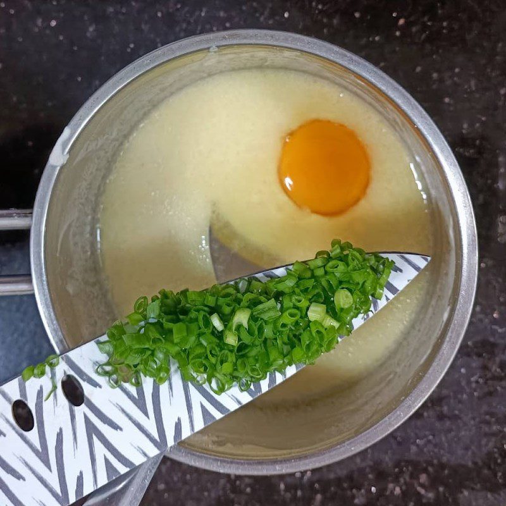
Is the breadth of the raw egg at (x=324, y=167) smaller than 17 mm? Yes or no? no
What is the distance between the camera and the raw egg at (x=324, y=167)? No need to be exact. 0.32 m
